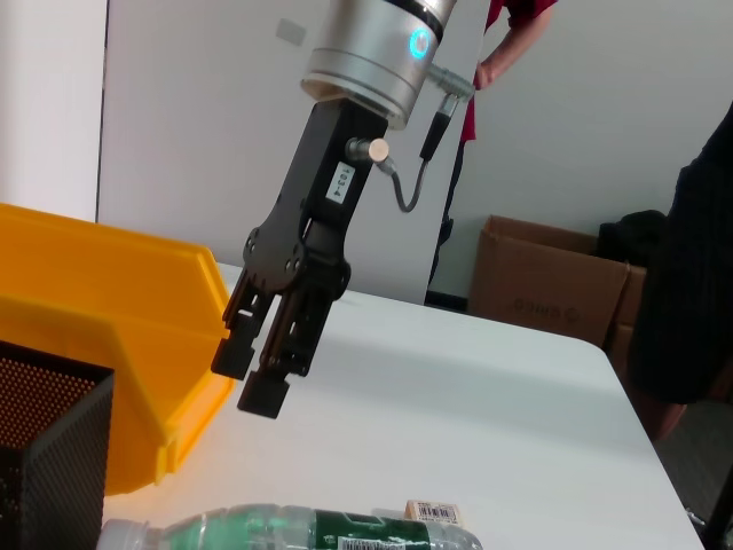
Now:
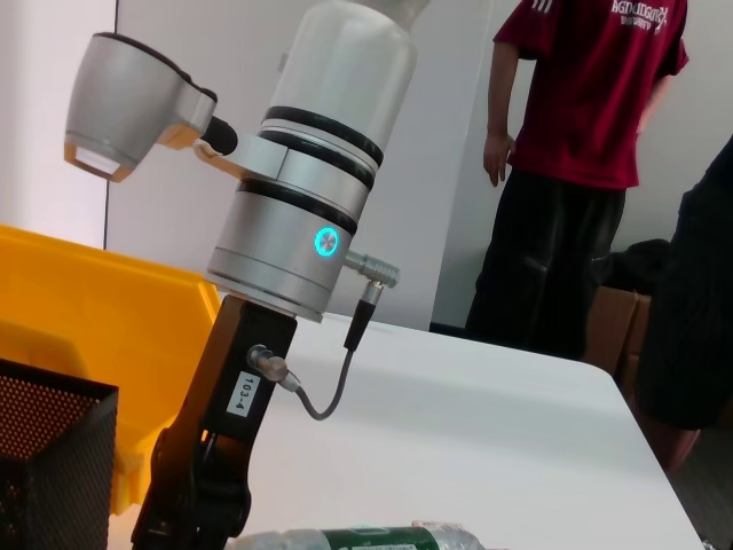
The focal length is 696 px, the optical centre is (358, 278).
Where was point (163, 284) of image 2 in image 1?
[157, 260]
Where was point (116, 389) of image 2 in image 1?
[112, 370]
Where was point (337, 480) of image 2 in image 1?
[331, 457]
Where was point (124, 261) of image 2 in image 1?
[117, 235]
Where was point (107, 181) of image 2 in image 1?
[98, 147]
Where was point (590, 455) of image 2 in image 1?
[582, 433]
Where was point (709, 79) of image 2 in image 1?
[708, 49]
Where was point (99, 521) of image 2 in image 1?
[94, 503]
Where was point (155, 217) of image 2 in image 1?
[147, 185]
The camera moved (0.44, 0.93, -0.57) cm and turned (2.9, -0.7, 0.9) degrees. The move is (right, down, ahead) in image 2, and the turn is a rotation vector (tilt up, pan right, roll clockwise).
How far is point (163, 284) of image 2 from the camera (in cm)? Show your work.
In image 1: (157, 260)
Lens distortion: small
Corrected for the turn = (157, 260) rotated by (-2.9, 0.7, -0.9) degrees = (166, 298)
Shift in y = 298 - 284 = 14 px
Pixels from centre = 298 - 278 = 20 px
Depth = (focal length * move down - pixels from centre * move ahead) / shift = (696 * 0.93 - 20 * (-0.57)) / 14 = (647.28 - (-11.4)) / 14 = 658.68 / 14 = 47.0 cm
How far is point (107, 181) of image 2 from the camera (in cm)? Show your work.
In image 1: (98, 147)
Lens distortion: small
Corrected for the turn = (98, 147) rotated by (-2.9, 0.7, -0.9) degrees = (108, 188)
Shift in y = 188 - 181 = 7 px, too small to triangulate
Estimated depth ~ 81.8 cm
